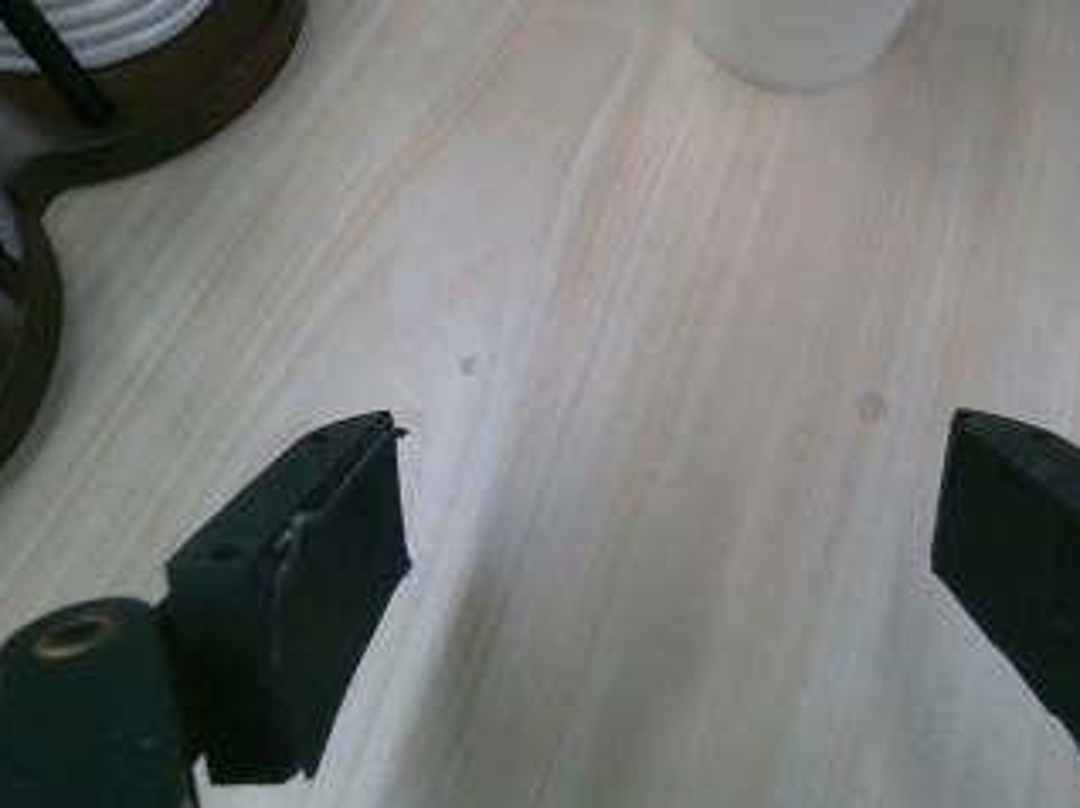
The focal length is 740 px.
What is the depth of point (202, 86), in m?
0.159
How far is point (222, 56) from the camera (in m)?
0.162
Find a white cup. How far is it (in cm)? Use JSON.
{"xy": [799, 45], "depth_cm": 17.5}
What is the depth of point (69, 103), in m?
0.153
